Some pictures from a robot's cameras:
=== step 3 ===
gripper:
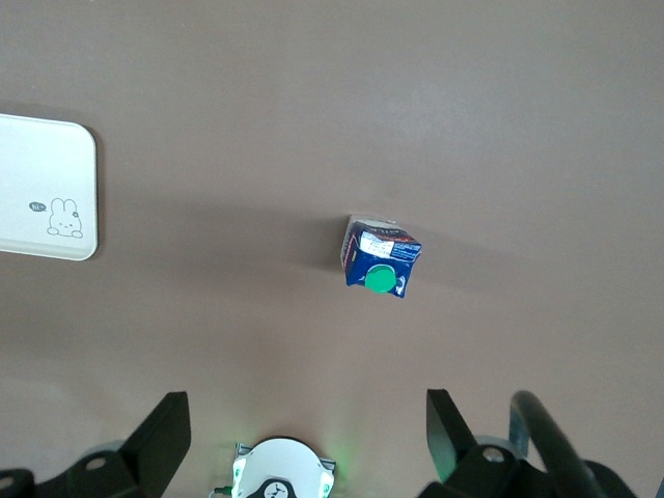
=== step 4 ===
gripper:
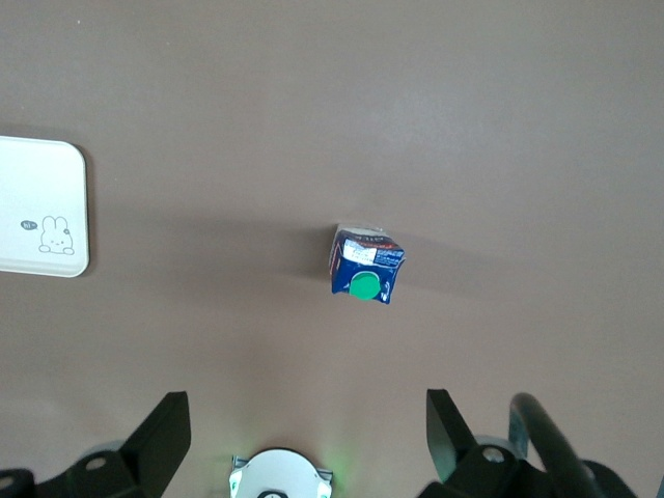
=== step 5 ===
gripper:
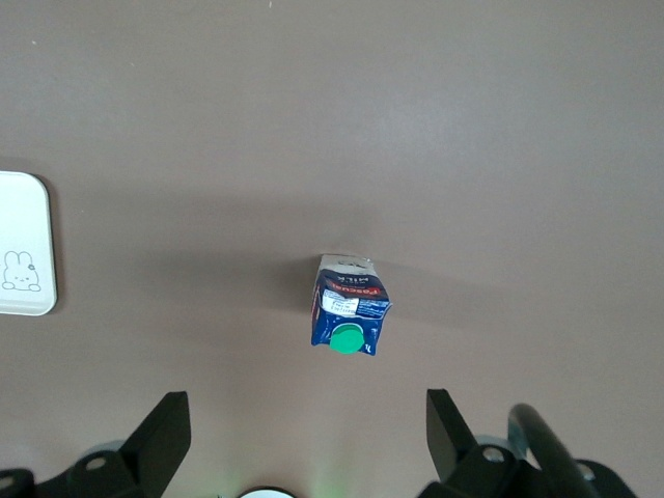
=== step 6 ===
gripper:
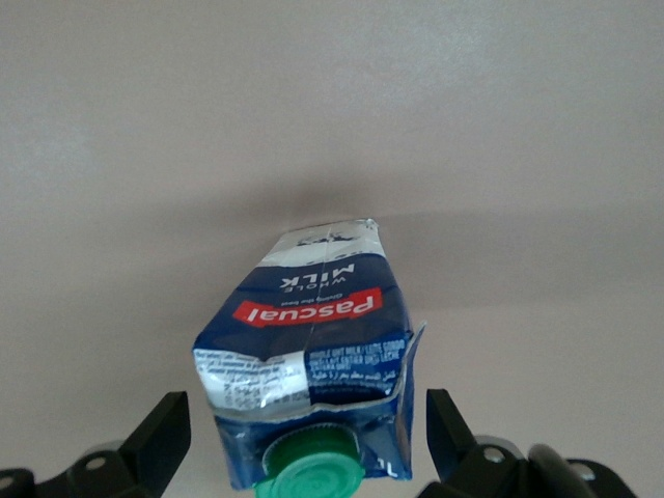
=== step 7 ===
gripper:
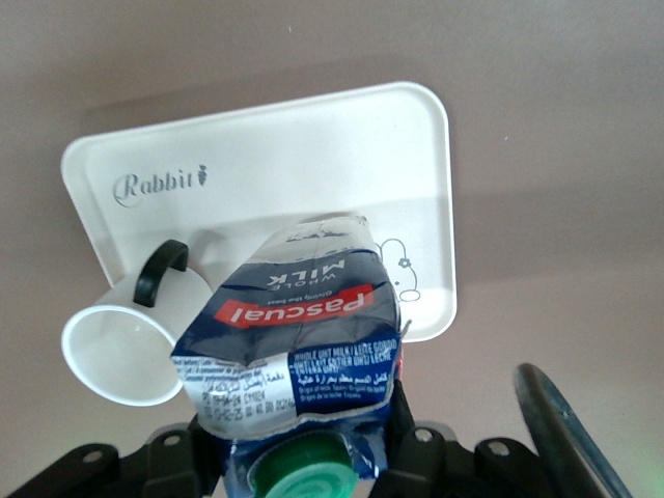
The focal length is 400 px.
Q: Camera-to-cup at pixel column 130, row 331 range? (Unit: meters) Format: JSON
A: {"estimate_m": 0.35}
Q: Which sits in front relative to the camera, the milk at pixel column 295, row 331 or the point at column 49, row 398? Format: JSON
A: {"estimate": "milk at pixel column 295, row 331"}
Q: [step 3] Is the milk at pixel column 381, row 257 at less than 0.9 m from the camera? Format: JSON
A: {"estimate": true}
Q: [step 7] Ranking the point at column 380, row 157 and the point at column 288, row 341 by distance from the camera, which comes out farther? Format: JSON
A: {"estimate": "point at column 380, row 157"}
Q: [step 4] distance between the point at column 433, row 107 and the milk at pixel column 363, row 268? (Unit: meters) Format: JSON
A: {"estimate_m": 0.30}
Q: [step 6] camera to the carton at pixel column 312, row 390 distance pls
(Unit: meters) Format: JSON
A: {"estimate_m": 0.12}
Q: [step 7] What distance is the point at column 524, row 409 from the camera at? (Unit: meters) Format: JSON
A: {"estimate_m": 0.14}
